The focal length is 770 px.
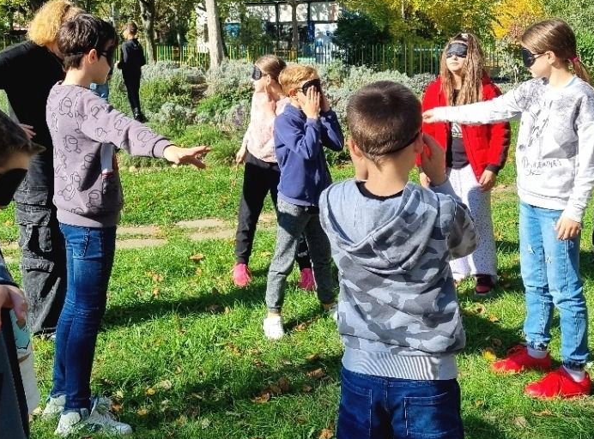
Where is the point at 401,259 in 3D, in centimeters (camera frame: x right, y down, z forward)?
(33, 13, 246)

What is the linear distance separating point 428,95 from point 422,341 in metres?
3.95

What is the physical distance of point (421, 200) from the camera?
245cm

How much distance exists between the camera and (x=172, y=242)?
7784mm

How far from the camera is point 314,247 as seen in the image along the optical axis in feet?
17.8

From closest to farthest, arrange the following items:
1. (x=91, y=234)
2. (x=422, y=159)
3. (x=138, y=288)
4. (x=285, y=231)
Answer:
(x=422, y=159), (x=91, y=234), (x=285, y=231), (x=138, y=288)

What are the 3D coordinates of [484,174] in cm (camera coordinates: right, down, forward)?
(145, -35, 599)

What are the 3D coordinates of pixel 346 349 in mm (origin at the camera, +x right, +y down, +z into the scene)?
(172, 455, 2673)

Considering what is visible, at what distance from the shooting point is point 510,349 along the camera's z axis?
200 inches

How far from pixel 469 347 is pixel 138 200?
18.3 feet

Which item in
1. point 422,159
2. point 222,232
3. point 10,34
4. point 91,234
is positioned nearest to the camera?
point 422,159

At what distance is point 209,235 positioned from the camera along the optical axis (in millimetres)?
8240

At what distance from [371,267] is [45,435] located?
90.0 inches

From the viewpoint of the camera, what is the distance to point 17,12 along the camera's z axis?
4768 cm

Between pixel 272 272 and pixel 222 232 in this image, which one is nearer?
pixel 272 272

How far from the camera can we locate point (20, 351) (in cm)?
263

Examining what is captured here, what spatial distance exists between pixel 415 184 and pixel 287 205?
2.65 m

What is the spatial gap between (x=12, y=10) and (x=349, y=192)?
4575cm

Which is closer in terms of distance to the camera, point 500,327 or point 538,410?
point 538,410

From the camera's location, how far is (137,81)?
15547mm

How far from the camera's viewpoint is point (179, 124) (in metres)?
14.5

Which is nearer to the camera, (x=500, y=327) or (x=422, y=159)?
(x=422, y=159)

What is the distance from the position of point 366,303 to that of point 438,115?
2218 mm
